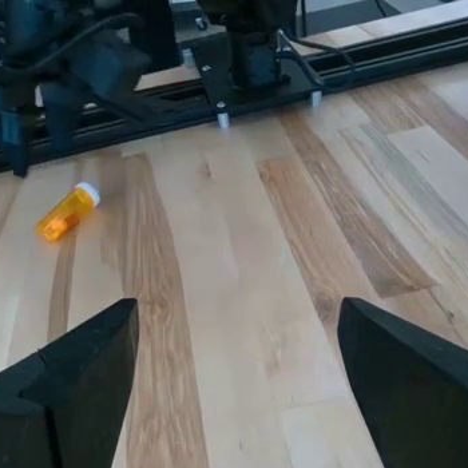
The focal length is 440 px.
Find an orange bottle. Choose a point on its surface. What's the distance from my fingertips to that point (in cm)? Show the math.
Where the fingertips would meet: pixel (243, 316), depth ≈ 10.9 cm
Orange bottle: pixel (70, 211), depth ≈ 40.8 cm
Ahead = object depth - fingertip depth = 40.8 - 10.9 = 29.9 cm
Right of the fingertips ≈ -13.4 cm
Down from the fingertips ≈ -4.7 cm
Total distance = √(ahead² + right² + down²) = √(29.9² + (-13.4)² + (-4.7)²) = 33.1 cm
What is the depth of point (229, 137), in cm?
47.7
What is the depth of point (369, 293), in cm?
30.0
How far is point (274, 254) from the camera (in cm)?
34.2
